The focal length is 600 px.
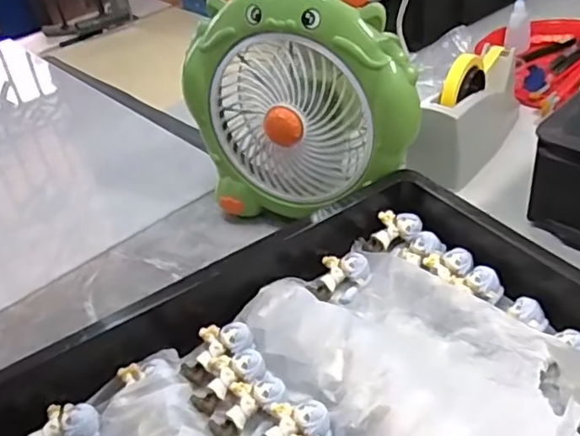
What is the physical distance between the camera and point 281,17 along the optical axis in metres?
0.547

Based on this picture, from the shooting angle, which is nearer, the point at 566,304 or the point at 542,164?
the point at 566,304

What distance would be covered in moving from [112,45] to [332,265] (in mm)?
816

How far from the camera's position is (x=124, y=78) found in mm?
1054

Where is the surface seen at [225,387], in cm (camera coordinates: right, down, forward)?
(-5.0, 13.2, 46.7)

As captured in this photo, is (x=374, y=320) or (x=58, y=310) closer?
(x=374, y=320)

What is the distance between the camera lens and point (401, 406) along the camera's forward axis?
16.45 inches

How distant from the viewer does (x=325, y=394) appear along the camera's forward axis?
1.495ft

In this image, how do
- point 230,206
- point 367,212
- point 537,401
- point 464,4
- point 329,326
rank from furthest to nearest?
point 464,4 → point 230,206 → point 367,212 → point 329,326 → point 537,401

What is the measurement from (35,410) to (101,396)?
0.051 meters

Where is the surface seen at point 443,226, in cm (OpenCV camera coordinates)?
(15.0, 0.8, 57.8)

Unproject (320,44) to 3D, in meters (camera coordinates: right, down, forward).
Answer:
(0.028, -0.159, 0.547)

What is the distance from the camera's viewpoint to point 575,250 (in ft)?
1.988

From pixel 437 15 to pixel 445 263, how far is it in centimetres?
60.9

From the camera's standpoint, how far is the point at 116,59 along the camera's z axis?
3.644 feet

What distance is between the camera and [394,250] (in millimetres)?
579

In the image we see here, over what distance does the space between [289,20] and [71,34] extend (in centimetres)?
97.5

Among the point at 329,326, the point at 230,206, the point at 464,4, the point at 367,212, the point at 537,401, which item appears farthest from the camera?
the point at 464,4

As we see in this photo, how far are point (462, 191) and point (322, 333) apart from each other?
29.8 cm

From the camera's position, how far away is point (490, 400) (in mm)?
430

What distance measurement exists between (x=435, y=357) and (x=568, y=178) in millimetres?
244

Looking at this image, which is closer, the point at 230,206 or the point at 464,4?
the point at 230,206

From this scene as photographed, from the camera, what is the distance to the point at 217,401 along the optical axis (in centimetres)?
46.3
